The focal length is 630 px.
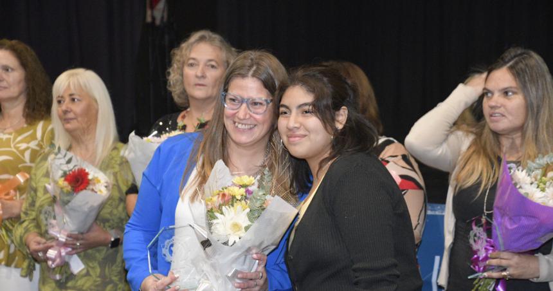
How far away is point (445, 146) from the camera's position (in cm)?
311

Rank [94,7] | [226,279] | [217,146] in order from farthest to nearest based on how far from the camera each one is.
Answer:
[94,7] → [217,146] → [226,279]

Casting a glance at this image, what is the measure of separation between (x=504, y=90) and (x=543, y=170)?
44 centimetres

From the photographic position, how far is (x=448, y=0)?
5004 millimetres

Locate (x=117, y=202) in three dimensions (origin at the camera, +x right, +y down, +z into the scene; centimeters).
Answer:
(-78, 28, 308)

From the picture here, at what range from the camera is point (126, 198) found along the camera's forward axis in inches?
121

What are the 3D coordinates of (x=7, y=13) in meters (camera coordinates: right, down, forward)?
(-2.08, -1.02, 4.84)

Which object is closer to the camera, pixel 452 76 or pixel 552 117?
pixel 552 117

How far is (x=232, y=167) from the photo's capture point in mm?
2244

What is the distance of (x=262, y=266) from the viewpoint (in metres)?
1.90

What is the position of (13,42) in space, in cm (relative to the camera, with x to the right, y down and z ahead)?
(-148, -58, 351)

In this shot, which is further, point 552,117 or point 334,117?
point 552,117

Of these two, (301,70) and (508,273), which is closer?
(301,70)

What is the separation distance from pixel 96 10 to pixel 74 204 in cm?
242

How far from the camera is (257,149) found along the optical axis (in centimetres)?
224

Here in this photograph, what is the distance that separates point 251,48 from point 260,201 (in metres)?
3.55

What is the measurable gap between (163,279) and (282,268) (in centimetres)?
44

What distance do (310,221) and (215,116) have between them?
0.66 metres

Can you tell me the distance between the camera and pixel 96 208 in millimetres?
2895

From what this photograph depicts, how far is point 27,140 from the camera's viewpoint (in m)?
3.37

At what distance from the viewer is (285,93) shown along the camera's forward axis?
198 cm

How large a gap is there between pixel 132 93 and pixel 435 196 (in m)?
2.47

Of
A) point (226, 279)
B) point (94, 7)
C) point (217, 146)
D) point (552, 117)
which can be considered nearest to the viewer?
point (226, 279)
